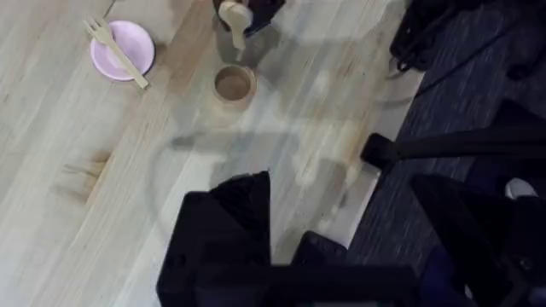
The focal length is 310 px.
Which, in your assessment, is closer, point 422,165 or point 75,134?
point 75,134

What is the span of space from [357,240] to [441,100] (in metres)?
0.676

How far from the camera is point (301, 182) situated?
17.82 inches

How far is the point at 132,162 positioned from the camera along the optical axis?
0.417 m

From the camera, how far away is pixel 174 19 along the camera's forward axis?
431 mm

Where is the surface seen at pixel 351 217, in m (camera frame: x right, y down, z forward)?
(0.121, 0.090, 0.463)

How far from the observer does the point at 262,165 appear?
444 mm

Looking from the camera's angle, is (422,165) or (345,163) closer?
(345,163)

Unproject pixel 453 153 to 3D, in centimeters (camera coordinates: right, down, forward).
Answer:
(18.8, -0.4, 31.9)

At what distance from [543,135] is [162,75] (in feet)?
1.358

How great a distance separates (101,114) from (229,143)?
17.3cm

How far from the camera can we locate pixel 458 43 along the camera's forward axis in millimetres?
1312

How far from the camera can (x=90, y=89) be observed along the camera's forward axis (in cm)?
41.2

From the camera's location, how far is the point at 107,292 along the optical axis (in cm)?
40.7

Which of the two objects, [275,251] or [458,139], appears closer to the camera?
[458,139]

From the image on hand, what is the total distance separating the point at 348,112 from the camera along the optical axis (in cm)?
46.8

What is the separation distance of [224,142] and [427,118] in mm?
1105

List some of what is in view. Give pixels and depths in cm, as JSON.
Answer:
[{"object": "pink plate", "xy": [124, 49], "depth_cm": 41.7}]
